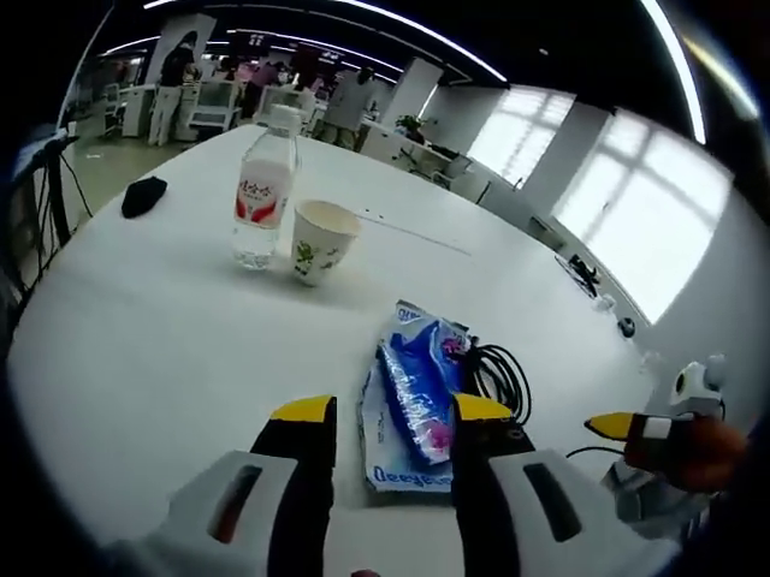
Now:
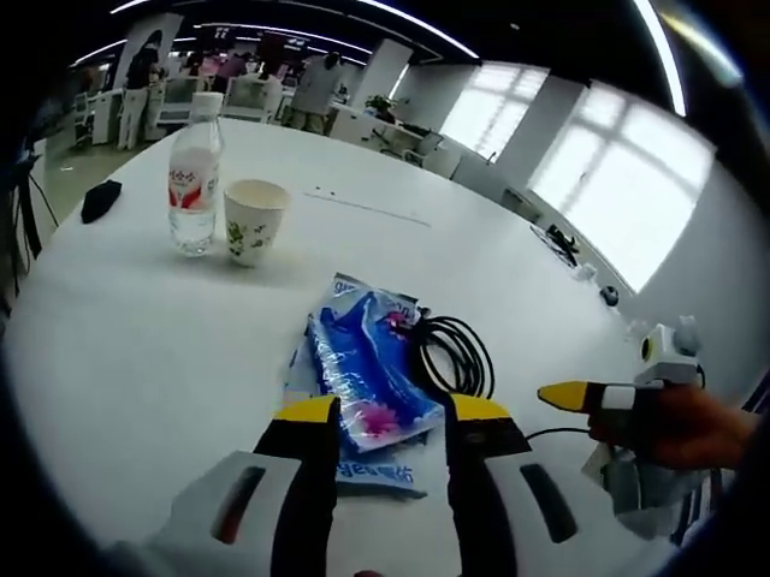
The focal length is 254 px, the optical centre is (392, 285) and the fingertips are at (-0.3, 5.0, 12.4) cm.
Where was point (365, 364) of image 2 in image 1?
[433, 387]
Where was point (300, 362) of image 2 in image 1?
[373, 382]
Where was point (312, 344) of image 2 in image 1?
[384, 366]
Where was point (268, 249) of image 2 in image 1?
[333, 270]
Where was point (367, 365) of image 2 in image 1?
[435, 388]
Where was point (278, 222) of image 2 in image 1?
[348, 247]
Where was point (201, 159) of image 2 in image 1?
[277, 174]
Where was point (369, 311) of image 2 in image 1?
[435, 339]
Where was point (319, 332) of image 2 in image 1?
[391, 356]
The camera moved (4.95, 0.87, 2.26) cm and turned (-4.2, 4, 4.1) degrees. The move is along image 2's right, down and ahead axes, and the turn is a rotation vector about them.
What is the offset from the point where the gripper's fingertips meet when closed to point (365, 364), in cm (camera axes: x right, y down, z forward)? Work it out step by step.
In image 1: (433, 387)
Lens distortion: too large to triangulate
Estimated depth ≈ 20.0 cm
Right of the camera ≈ -2.2 cm
Down from the camera ≈ 6.5 cm
Offset = (right, down, depth) - fingertips = (-2.2, 6.5, 20.0) - (-0.3, 5.0, 12.4) = (-1.9, 1.5, 7.6) cm
Between the fingers? no
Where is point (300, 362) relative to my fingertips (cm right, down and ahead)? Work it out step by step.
In image 1: (373, 382)
Lens distortion: too large to triangulate
Estimated depth ≈ 19.1 cm
Right of the camera ≈ -7.5 cm
Down from the camera ≈ 6.3 cm
Offset = (right, down, depth) - fingertips = (-7.5, 6.3, 19.1) - (-0.3, 5.0, 12.4) = (-7.2, 1.3, 6.7) cm
Between the fingers? no
